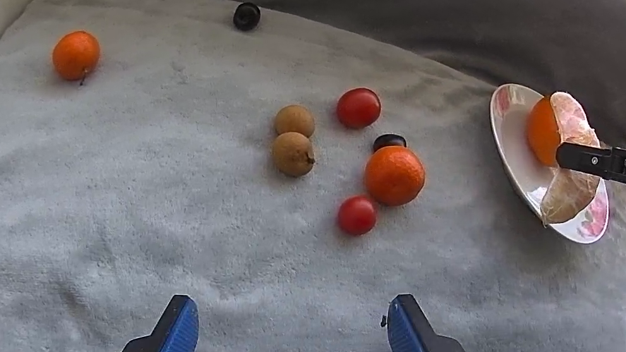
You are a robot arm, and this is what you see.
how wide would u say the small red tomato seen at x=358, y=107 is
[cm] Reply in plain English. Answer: It measures about 3.5 cm.
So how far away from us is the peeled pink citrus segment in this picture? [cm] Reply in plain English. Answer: The camera is 22.6 cm from the peeled pink citrus segment.
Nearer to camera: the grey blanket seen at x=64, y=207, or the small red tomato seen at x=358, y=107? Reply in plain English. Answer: The grey blanket is closest.
